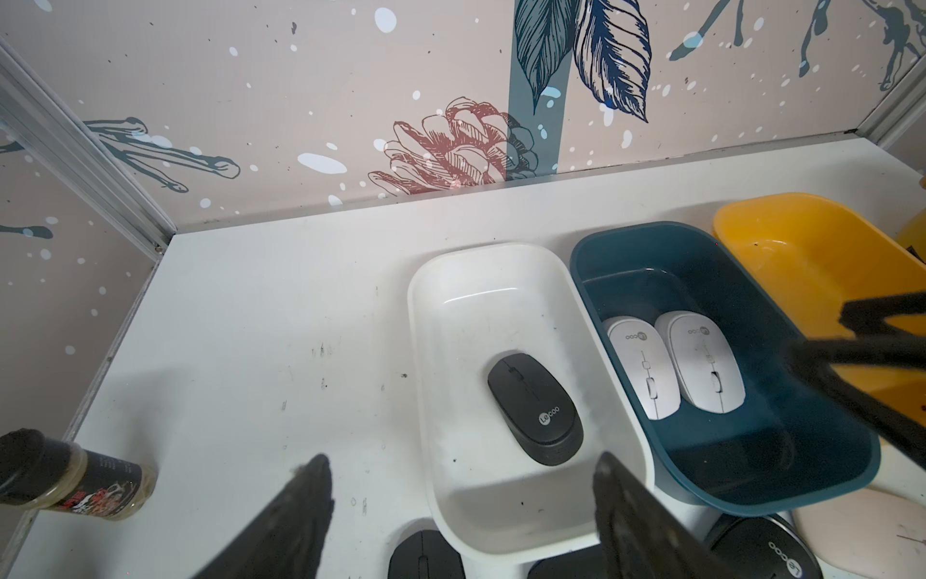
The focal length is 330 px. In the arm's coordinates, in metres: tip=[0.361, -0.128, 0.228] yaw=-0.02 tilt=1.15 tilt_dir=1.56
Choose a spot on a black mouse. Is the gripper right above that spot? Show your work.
Black mouse: at (538, 408)
Going straight down, the gripper lands at: (467, 527)
Offset right in the picture ≈ 0.062 m
Offset up in the picture ≈ 0.077 m
Picture right, in the arm's axes = (cos(yaw), sin(yaw)) = (cos(-0.02), sin(-0.02)) = (1.000, -0.020)
Picture up, in the arm's axes = (-sin(yaw), cos(yaw)) = (0.020, 1.000)
Move = offset right * picture right + offset up * picture up = 0.062 * (1.000, -0.020) + 0.077 * (0.020, 1.000) = (0.064, 0.076) m
New position = tip + move = (0.361, -0.128) + (0.064, 0.076) = (0.425, -0.052) m
Distance to move = sqrt(0.064^2 + 0.076^2) = 0.099 m
Lined up (within 0.02 m)? 0.099 >= 0.02, so no
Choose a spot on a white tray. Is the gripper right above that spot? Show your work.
White tray: at (493, 300)
Going straight down, the gripper lands at: (467, 527)
Offset right in the picture ≈ 0.033 m
Offset up in the picture ≈ 0.205 m
Picture right, in the arm's axes = (cos(yaw), sin(yaw)) = (cos(-0.02), sin(-0.02)) = (1.000, -0.020)
Picture up, in the arm's axes = (-sin(yaw), cos(yaw)) = (0.020, 1.000)
Move = offset right * picture right + offset up * picture up = 0.033 * (1.000, -0.020) + 0.205 * (0.020, 1.000) = (0.037, 0.204) m
New position = tip + move = (0.361, -0.128) + (0.037, 0.204) = (0.398, 0.076) m
Distance to move = sqrt(0.037^2 + 0.204^2) = 0.207 m
Lined up (within 0.02 m)? 0.207 >= 0.02, so no
